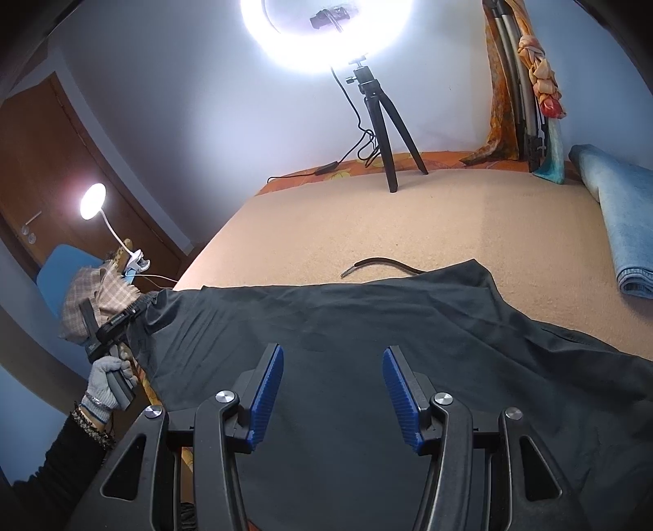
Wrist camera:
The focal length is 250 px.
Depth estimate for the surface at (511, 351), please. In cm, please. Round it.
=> 15 cm from the camera.
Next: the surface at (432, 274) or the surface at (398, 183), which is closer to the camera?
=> The surface at (432, 274) is closer to the camera.
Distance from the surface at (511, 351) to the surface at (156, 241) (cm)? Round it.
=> Estimated: 183 cm.
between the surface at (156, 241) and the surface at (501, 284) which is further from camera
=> That would be the surface at (156, 241).
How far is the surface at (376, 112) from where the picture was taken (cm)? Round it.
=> The camera is 30 cm from the surface at (376, 112).
